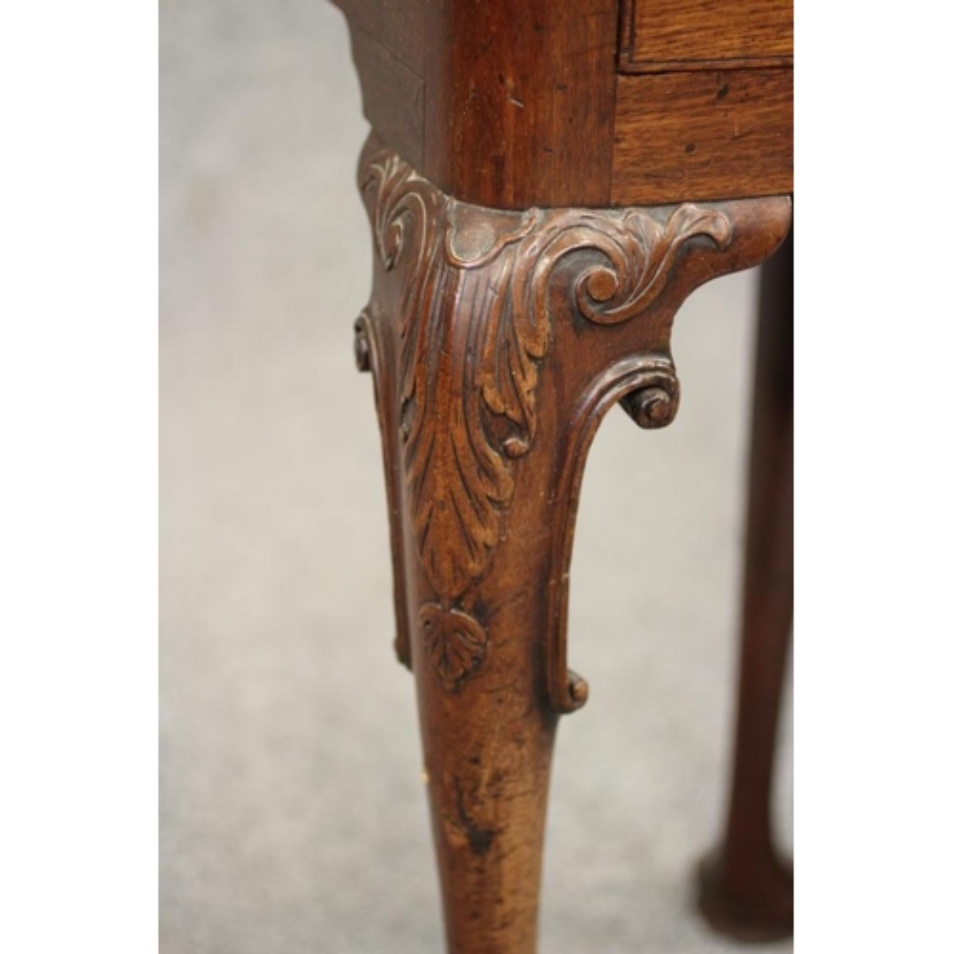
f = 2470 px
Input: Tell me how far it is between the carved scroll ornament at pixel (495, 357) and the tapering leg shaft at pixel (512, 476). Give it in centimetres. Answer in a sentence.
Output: The carved scroll ornament at pixel (495, 357) and the tapering leg shaft at pixel (512, 476) sit about 5.6 cm from each other.
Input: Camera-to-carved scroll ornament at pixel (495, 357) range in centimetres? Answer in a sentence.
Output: The estimated depth of the carved scroll ornament at pixel (495, 357) from the camera is 105.2 cm.
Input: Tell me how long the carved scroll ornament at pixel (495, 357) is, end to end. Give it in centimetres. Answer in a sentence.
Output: The overall length of the carved scroll ornament at pixel (495, 357) works out to 20.2 cm.
